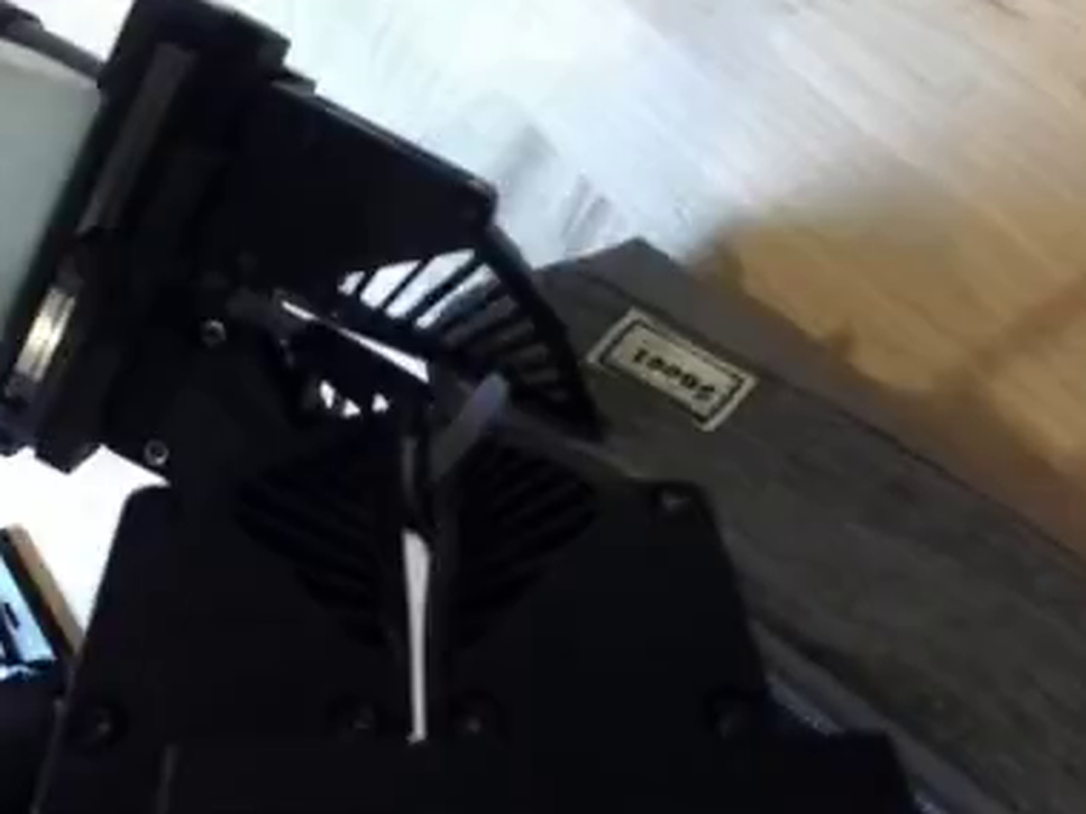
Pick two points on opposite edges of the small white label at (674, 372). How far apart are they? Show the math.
Real size ≈ 3.5 cm
Edges: (603, 331), (735, 407)
Size in pixels = sqrt((735 - 603)^2 + (407 - 331)^2) = 152 px
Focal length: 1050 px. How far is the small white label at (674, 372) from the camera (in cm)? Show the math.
Depth = focal length * real size / size in pixels = 1050 * 3.5 / 152 = 24.2 cm
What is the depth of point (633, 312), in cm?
25.7
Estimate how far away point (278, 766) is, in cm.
9.8
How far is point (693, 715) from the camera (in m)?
0.112
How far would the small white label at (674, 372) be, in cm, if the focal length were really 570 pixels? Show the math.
Depth = focal length * real size / size in pixels = 570 * 3.5 / 152 = 13.1 cm
